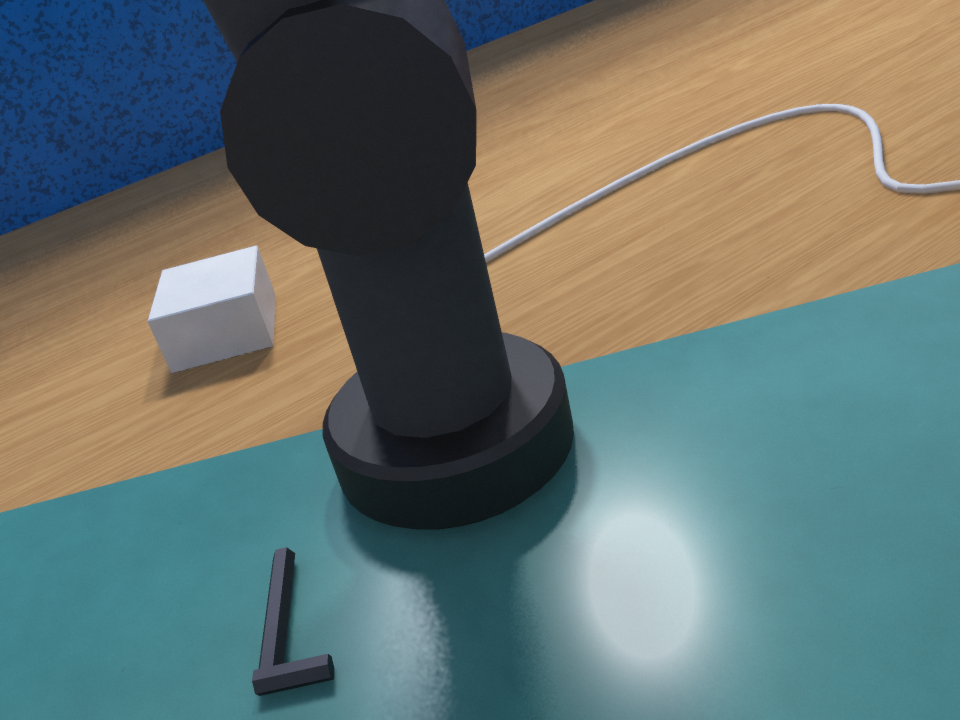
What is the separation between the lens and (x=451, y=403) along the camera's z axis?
0.393 m

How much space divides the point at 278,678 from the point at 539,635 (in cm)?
9.7

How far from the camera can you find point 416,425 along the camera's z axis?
399mm

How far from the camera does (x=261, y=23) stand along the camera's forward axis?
0.311 metres

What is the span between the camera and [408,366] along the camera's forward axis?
0.382 meters

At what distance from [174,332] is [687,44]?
609 millimetres

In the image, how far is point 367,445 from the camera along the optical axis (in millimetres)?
406

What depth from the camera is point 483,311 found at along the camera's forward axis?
15.34 inches

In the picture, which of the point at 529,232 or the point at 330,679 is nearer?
the point at 330,679

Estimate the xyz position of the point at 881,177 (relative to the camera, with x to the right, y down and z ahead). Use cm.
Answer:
(25.2, -11.4, 58.8)

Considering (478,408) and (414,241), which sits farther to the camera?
(478,408)

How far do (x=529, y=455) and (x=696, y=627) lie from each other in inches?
3.93

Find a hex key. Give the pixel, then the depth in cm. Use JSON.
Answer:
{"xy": [276, 637], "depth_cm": 35.8}

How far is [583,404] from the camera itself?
18.04 inches

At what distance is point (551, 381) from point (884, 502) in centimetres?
14.4

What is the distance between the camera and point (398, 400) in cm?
39.5

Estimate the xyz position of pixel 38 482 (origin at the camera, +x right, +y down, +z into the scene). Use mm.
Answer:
(-236, 66, 501)

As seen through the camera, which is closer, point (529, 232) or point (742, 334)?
point (742, 334)
